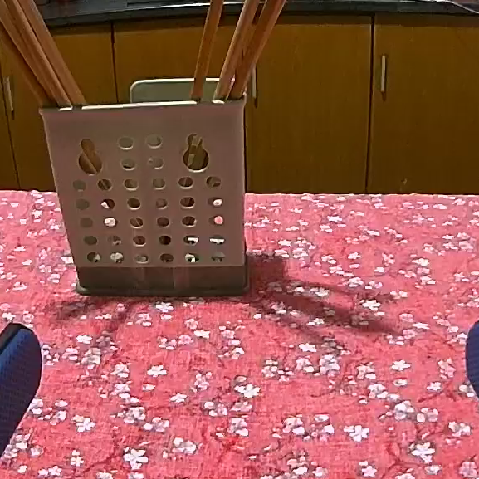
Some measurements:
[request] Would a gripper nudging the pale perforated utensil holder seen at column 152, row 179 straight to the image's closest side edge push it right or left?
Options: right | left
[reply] left
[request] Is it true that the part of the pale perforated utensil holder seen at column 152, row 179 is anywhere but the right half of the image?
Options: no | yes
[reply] yes
